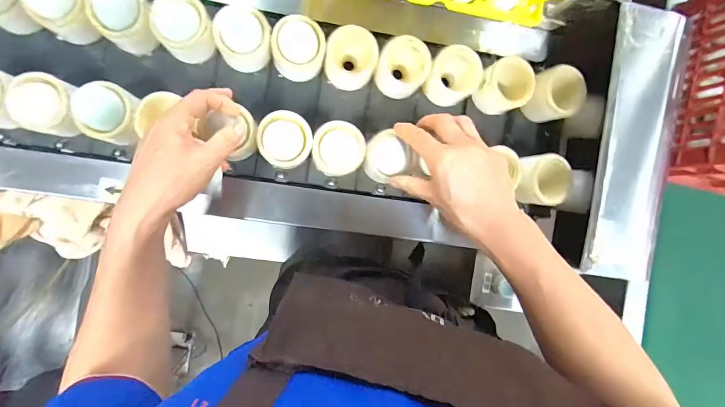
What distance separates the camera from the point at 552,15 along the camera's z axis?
462 millimetres

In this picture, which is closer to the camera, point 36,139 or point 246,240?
point 36,139

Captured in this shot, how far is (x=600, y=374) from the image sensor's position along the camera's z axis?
29.6 centimetres

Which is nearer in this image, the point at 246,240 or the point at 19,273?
the point at 246,240

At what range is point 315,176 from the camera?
1.521ft

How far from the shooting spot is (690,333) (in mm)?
811

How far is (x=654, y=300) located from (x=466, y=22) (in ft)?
2.656

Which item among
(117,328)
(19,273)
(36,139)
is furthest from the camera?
(19,273)

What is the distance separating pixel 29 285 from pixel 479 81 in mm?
1481

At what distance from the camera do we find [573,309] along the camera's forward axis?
12.18 inches

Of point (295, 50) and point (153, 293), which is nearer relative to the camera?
point (153, 293)

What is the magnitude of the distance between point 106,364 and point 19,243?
1.200 m

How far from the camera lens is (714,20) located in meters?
0.546

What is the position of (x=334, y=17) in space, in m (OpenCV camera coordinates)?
(-0.036, -0.239, 0.468)

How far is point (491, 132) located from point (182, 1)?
39.6cm

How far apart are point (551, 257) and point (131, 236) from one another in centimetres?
36.2

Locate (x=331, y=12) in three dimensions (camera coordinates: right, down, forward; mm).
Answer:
(-39, -243, 461)

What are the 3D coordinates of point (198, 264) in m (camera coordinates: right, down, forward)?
(-0.626, 0.234, 1.383)

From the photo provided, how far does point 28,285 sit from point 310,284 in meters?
1.360

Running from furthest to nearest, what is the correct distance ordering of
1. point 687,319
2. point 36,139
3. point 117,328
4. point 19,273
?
point 19,273 > point 687,319 > point 36,139 > point 117,328

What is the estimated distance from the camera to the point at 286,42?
402mm

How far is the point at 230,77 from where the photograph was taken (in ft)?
1.453

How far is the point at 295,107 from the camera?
0.460 m
